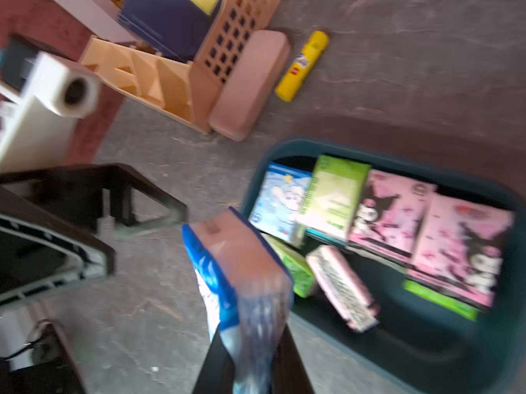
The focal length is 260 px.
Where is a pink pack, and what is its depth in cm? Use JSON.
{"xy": [464, 233], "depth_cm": 20.5}
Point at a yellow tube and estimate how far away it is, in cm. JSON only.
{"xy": [301, 67], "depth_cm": 36.4}
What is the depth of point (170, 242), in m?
0.424
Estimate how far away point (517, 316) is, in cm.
18.0
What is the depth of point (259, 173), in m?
0.302
